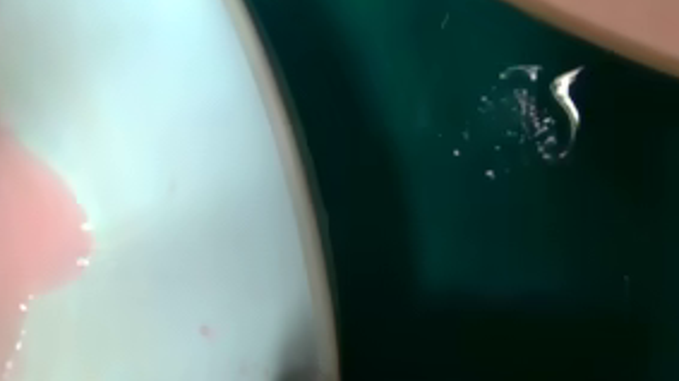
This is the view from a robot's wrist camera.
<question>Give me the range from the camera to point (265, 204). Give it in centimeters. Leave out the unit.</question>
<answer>9.6</answer>
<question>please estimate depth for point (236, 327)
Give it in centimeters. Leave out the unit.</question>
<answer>10.1</answer>
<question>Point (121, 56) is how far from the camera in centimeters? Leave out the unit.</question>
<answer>10.0</answer>
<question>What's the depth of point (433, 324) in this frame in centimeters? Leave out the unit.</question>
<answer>9.7</answer>
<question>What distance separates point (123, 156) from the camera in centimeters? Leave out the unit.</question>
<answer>10.3</answer>
